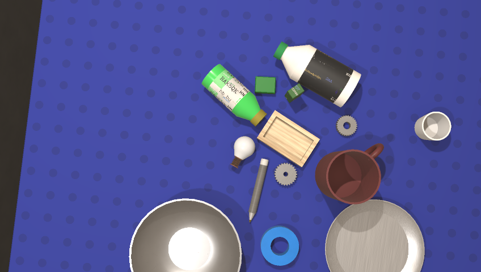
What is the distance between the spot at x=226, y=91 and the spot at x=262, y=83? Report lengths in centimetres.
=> 7 centimetres
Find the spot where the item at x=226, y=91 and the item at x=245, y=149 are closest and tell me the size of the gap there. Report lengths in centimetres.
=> 2 centimetres
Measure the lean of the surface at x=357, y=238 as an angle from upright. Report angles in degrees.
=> 90°
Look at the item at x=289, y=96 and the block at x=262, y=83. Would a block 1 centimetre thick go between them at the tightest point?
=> yep
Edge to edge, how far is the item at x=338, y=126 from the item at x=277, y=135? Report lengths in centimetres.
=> 4 centimetres
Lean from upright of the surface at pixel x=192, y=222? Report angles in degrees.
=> 77°
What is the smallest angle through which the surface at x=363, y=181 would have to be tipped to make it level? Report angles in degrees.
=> 89°
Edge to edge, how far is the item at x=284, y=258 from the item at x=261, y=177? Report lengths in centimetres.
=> 3 centimetres
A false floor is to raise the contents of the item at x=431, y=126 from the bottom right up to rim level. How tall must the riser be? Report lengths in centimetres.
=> 4 centimetres
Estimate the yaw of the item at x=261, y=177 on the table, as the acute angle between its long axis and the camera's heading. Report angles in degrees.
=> 15°
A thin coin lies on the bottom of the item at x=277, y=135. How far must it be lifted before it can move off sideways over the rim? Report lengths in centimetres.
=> 1 centimetre
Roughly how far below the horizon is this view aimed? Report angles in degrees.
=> 86°
